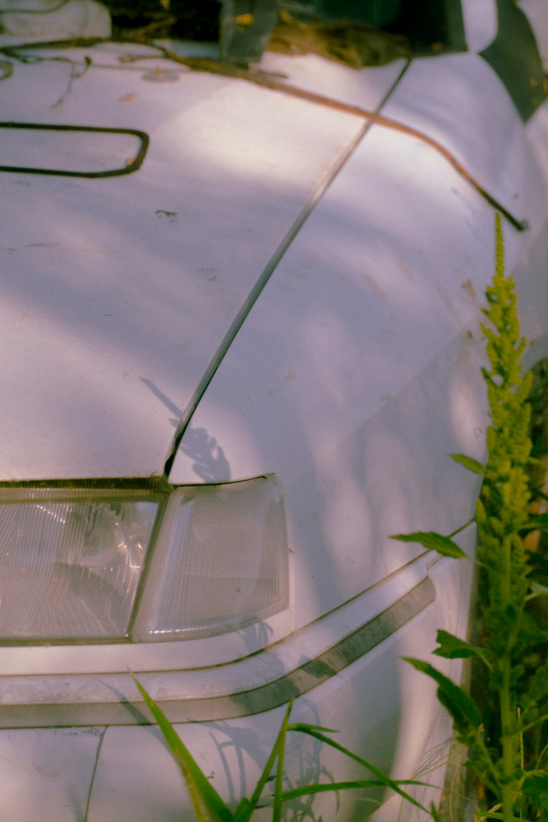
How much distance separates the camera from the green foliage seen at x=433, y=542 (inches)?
44.4 inches.
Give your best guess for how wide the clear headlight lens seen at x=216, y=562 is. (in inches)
7.3 inches.
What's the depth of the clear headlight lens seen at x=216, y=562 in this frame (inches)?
44.0 inches.
